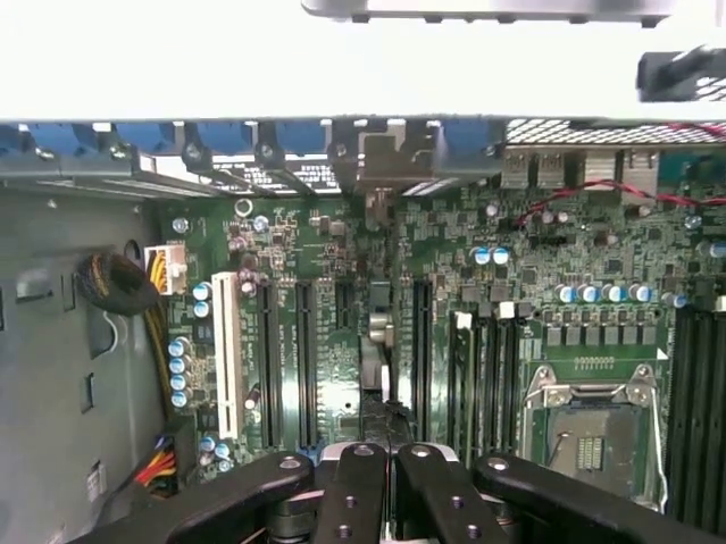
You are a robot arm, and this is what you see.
1. How far is the spot at (430,398) from me, looking through this camera?
a: 23.9 centimetres
b: 42.4 centimetres
a: 23.9 centimetres
2. How far is the spot at (133,360) from me, looking through this camera?
a: 21.5 centimetres
b: 41.1 centimetres
a: 21.5 centimetres
3. How far is the spot at (537,401) from me, looking through this camera?
a: 8.4 centimetres
b: 4.9 centimetres
c: 24.3 centimetres
d: 14.3 centimetres
c: 24.3 centimetres
4. How far is the spot at (275,325) from me, looking through this camera?
a: 65.4 centimetres
b: 23.7 centimetres
c: 39.3 centimetres
d: 14.2 centimetres
b: 23.7 centimetres
5. How far is the spot at (85,448) from me, looking through this camera?
a: 17.8 centimetres
b: 11.1 centimetres
a: 17.8 centimetres
6. How far is the spot at (195,217) from me, looking through this camera?
a: 23.2 centimetres
b: 14.2 centimetres
c: 37.9 centimetres
a: 23.2 centimetres
7. In this picture, how far from the camera is the spot at (598,102)?
a: 8.3 centimetres
b: 15.0 centimetres
c: 27.2 centimetres
a: 8.3 centimetres
